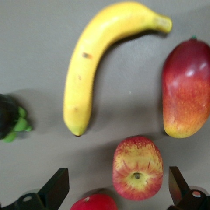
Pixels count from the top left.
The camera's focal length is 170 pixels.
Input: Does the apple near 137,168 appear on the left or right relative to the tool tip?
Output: right
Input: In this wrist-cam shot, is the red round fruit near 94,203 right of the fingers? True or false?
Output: False.
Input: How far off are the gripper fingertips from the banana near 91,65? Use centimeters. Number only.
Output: 12.1
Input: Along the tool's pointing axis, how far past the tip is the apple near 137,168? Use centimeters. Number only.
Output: 2.8
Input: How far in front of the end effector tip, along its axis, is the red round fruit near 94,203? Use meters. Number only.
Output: 0.057
